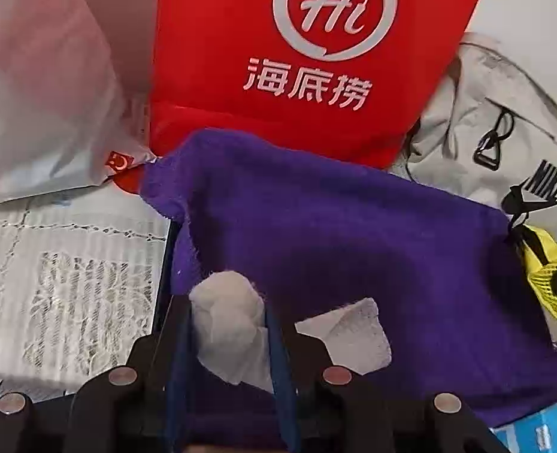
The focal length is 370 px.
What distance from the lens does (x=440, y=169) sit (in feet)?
1.138

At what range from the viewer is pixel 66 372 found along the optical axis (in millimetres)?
169

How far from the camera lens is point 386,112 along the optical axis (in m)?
0.286

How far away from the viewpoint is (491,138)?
1.044 feet

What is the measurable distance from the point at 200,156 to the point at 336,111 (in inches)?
4.38

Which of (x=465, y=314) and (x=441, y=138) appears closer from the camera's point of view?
(x=465, y=314)

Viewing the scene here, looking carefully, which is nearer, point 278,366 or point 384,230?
point 278,366

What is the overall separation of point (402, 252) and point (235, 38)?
0.212m

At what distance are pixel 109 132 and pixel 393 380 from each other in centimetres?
26.8

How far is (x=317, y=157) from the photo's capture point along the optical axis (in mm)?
295

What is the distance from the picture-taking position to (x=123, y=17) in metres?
0.282

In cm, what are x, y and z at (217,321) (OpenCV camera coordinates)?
(-1.8, 3.0, 11.1)

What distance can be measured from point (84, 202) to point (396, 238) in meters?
0.252

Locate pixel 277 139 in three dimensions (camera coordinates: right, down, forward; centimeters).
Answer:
(0.0, -7.0, 29.3)

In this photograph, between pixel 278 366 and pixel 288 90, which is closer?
pixel 278 366

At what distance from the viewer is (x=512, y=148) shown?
319 millimetres

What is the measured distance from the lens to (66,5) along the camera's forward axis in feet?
0.505

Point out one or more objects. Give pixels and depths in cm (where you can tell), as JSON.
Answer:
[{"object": "purple fuzzy cloth", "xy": [353, 251], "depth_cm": 28.4}, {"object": "pouch", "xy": [548, 275]}, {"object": "crumpled white tissue", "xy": [227, 317], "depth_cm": 11.2}]
